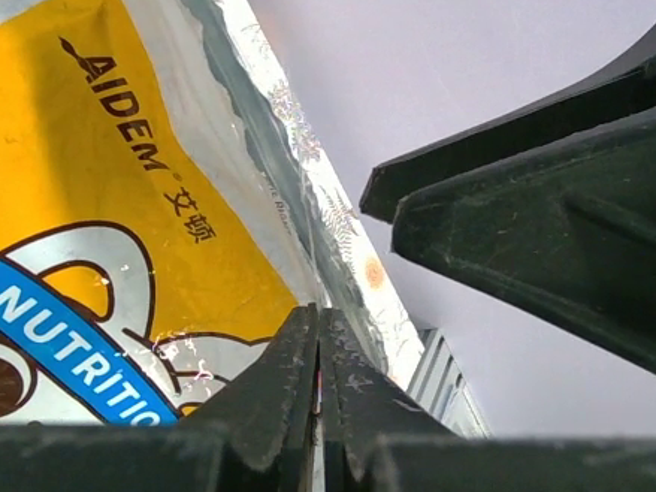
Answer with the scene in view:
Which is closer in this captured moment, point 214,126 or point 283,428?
point 283,428

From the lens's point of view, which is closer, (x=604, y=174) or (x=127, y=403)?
(x=604, y=174)

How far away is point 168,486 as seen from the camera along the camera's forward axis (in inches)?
1.28

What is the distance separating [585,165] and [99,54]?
10.6 centimetres

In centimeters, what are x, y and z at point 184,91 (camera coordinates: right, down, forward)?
(-3.3, -3.5, 14.6)

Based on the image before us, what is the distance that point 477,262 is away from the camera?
0.132 m

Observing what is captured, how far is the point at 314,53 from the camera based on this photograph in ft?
2.148

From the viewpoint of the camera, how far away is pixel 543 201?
129 millimetres

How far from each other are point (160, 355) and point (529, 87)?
0.519 meters

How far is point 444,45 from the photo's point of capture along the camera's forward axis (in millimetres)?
605

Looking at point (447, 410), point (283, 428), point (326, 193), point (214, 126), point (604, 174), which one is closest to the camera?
point (283, 428)

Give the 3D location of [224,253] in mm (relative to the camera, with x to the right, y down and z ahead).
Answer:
(-25, 2, 159)

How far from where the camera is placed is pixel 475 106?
625mm

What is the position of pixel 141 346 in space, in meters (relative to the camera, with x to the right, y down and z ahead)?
(-0.048, 0.026, 0.164)

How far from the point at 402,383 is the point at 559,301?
588mm

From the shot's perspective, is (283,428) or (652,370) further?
(652,370)

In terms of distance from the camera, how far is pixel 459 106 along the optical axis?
2.071 feet

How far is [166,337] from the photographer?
0.164m

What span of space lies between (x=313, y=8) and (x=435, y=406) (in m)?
0.459

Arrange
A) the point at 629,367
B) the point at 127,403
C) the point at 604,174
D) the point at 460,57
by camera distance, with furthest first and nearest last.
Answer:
1. the point at 629,367
2. the point at 460,57
3. the point at 127,403
4. the point at 604,174

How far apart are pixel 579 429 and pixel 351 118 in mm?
476

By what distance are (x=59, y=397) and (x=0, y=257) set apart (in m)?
0.040

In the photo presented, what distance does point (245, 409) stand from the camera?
0.280ft
